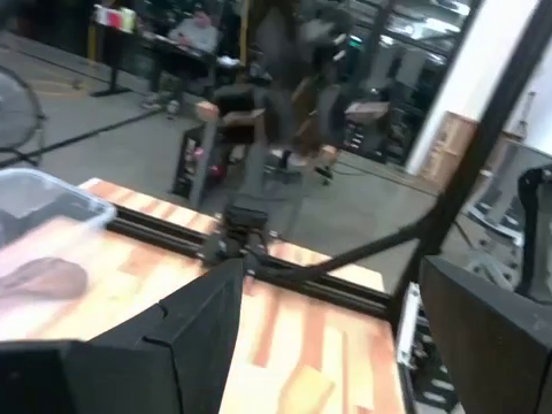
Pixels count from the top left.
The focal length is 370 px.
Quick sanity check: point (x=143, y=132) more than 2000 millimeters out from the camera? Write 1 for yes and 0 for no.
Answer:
1
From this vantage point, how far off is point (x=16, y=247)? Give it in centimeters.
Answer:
~66.4 centimeters.
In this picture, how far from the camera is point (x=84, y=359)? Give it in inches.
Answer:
~1.6 inches.
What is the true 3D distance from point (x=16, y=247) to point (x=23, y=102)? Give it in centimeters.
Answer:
~239.7 centimeters.
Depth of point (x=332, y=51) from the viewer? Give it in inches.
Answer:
~14.6 inches.
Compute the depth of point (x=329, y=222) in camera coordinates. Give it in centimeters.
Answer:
~320.3 centimeters.
